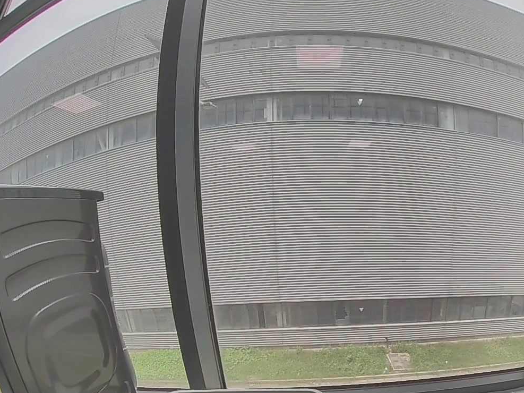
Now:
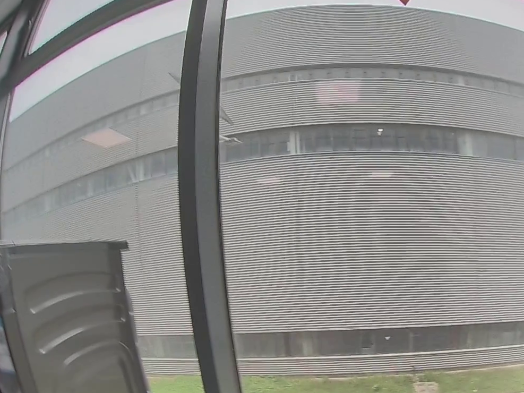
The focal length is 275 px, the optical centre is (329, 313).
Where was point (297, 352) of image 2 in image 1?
[271, 323]
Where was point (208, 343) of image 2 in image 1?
[186, 308]
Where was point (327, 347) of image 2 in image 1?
[301, 318]
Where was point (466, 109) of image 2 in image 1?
[447, 85]
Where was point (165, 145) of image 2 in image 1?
[137, 111]
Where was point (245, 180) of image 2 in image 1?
[220, 146]
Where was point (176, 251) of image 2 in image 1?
[149, 219]
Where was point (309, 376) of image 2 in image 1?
[284, 346]
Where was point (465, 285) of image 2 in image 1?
[440, 257]
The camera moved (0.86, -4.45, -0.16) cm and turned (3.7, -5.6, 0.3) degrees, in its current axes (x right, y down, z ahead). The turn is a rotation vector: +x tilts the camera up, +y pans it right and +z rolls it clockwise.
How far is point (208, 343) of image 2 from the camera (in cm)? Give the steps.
Same point in image 1: (186, 308)
Lens distortion: too large to triangulate
Depth by eye ≈ 83.8 cm
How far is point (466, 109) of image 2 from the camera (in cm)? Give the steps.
Same point in image 1: (447, 85)
Lens distortion: too large to triangulate
Depth by eye ≈ 73.9 cm
